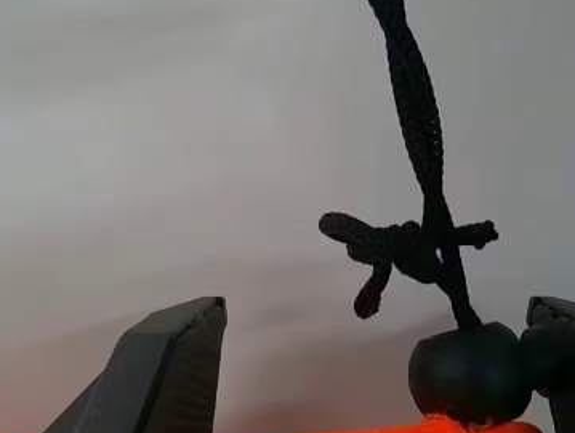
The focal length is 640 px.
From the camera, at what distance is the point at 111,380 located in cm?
7.2

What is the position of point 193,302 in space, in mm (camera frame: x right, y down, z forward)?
(-15, 14, 101)

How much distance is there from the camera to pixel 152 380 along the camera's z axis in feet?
0.237

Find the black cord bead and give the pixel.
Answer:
(466, 369)

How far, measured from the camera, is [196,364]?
0.087 metres

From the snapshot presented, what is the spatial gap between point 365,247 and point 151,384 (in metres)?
0.046

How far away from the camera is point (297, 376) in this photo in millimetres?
106

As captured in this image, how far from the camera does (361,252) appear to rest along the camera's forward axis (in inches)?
4.14

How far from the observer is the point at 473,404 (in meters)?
0.083

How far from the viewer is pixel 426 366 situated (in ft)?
0.292

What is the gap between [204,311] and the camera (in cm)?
9.3

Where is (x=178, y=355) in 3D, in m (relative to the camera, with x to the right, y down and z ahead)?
(-0.014, 0.017, 0.079)
